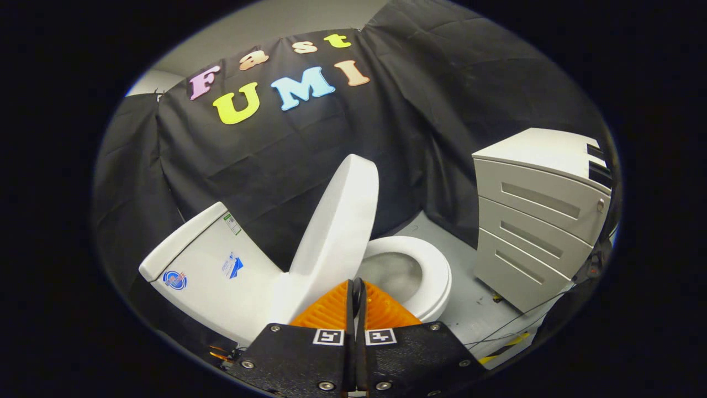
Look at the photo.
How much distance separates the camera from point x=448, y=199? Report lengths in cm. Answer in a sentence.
In this image, the depth of point x=448, y=199 is roughly 105.1cm.
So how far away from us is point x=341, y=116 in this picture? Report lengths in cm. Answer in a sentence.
The depth of point x=341, y=116 is 95.1cm.
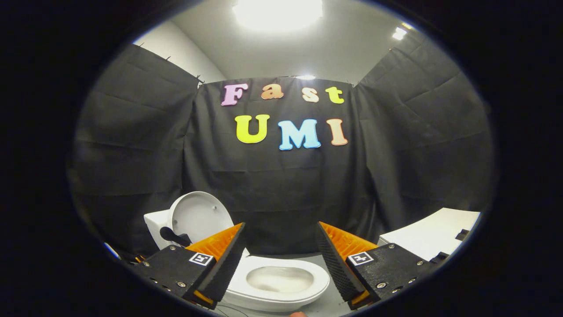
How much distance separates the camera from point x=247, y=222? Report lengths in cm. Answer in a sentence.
In this image, the depth of point x=247, y=222 is roughly 104.5cm.
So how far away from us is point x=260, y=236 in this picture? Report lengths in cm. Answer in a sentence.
The depth of point x=260, y=236 is 103.0cm.
